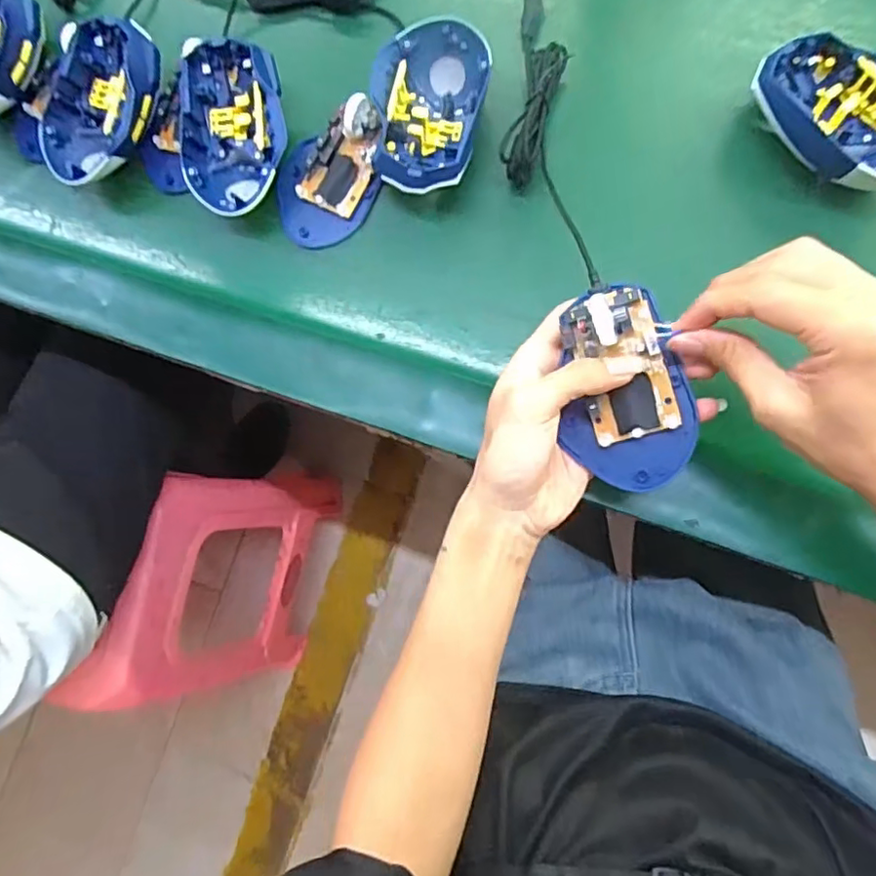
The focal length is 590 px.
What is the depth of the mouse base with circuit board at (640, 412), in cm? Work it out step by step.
Opposite edges: (628, 285), (628, 492)
Actual size: about 11.4 cm
Size in the image = 492 - 285 = 207 px
Distance = focal length * actual size / size in the image = 590 * 11.4 / 207 = 32.5 cm
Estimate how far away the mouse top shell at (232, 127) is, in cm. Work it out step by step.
Opposite edges: (231, 38), (234, 217)
Actual size: about 12.7 cm
Size in the image = sqrt((234 - 231)^2 + (217 - 38)^2) = 179 px
Distance = focal length * actual size / size in the image = 590 * 12.7 / 179 = 41.9 cm
